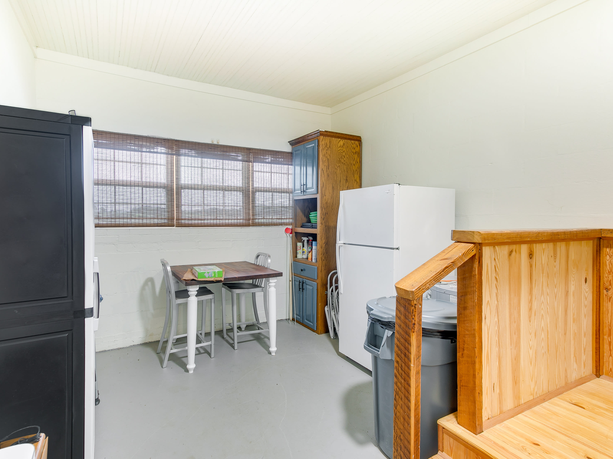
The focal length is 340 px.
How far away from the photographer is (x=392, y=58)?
3219 millimetres

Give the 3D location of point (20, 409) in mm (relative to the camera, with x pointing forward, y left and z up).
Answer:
(1413, 1196, -752)

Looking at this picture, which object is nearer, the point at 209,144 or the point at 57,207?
the point at 57,207

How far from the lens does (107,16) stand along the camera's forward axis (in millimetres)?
2563

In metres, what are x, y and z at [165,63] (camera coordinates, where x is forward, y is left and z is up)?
(3.36, 1.40, 1.65)

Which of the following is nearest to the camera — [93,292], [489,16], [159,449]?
[93,292]

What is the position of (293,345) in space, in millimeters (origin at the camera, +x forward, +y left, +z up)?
(3610, 135, -1233)

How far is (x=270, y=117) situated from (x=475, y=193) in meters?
2.60

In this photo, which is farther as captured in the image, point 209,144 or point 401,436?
point 209,144

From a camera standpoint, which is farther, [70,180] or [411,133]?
[411,133]

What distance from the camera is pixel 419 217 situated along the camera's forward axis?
2.85 meters

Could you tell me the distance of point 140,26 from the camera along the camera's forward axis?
2.69m

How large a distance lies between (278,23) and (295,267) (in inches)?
106

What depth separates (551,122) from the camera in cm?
239

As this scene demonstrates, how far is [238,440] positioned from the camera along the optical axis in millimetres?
2102

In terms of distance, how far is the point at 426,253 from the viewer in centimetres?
290

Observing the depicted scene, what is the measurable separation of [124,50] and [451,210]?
330 centimetres

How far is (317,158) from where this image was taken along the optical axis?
3847 millimetres

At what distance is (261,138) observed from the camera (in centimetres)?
424

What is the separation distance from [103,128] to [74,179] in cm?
225

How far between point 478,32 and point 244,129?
2.58 m

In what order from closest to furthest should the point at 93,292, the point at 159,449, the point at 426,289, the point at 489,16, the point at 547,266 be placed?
the point at 426,289, the point at 547,266, the point at 93,292, the point at 159,449, the point at 489,16

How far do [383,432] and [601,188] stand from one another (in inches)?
79.8
